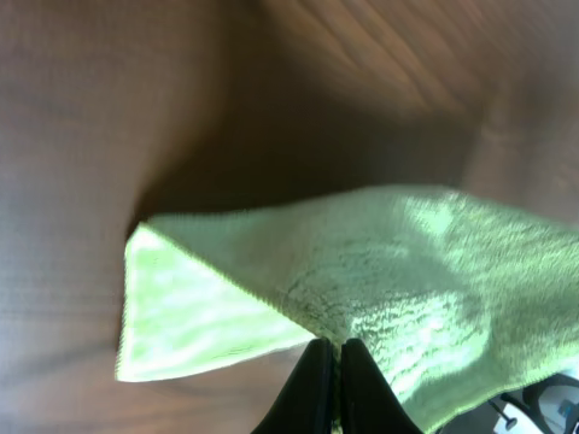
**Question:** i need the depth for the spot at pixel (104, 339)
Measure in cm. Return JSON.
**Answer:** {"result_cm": 22.0}

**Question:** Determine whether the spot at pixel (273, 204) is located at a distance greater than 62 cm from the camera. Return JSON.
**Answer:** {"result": false}

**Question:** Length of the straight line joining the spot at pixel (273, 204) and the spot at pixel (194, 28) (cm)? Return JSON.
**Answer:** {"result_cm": 10.9}

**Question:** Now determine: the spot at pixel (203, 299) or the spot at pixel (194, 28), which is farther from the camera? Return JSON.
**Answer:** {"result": "spot at pixel (203, 299)"}

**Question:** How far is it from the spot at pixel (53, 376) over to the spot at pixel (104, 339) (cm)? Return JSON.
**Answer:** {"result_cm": 2.8}

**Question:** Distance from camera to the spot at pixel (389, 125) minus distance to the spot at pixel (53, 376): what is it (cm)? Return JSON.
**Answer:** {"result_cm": 7.6}

